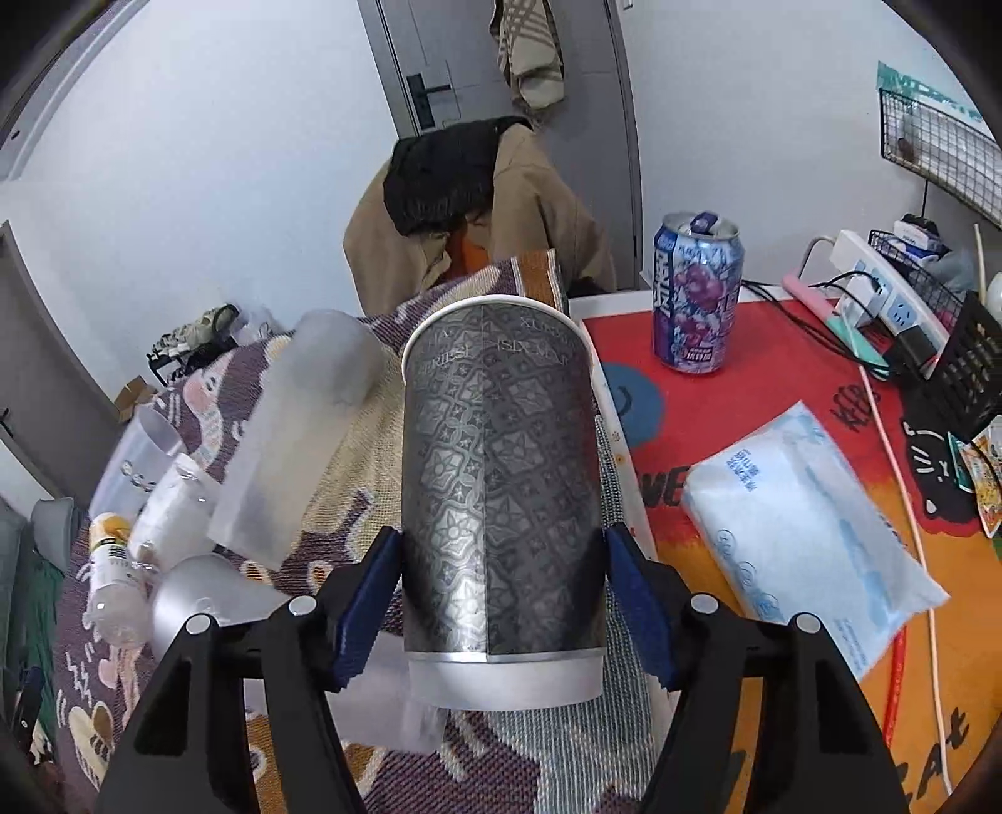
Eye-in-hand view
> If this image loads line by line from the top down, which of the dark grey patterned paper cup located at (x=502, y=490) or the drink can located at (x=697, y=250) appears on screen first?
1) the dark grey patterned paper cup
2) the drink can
2
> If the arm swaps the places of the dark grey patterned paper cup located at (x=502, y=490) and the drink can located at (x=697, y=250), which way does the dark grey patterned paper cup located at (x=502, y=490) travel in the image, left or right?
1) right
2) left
1
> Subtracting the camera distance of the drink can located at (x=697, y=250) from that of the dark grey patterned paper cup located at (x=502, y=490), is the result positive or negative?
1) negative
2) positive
1
